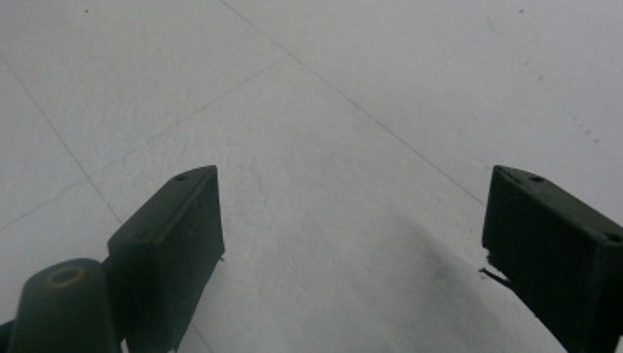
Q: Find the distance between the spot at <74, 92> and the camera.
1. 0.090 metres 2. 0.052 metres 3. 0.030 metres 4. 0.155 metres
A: 4
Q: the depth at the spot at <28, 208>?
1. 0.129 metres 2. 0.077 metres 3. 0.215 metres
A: 1
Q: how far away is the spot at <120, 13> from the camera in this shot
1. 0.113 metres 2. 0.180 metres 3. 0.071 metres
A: 2
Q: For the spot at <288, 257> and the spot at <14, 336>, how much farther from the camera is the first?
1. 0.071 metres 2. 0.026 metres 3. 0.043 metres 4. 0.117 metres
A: 1
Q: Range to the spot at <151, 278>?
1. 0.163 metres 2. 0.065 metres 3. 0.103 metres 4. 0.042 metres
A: 2
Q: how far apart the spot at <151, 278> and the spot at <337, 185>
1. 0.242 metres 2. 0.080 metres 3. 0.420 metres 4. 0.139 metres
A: 2
